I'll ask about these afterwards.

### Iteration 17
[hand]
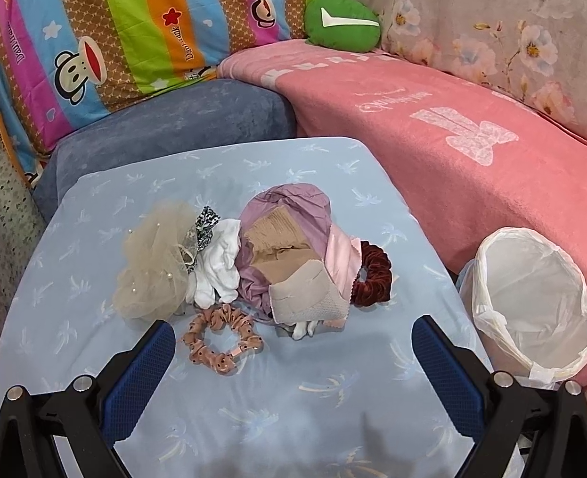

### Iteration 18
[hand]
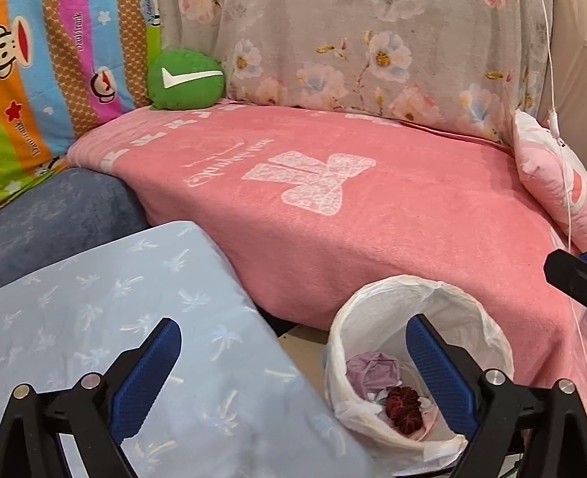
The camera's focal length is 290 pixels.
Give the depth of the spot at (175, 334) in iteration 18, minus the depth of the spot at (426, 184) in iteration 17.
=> -0.414m.
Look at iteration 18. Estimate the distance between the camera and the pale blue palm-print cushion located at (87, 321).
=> 0.327m.
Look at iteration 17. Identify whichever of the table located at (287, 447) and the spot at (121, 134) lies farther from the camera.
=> The spot at (121, 134).
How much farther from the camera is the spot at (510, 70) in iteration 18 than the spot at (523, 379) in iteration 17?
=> 0.352m.
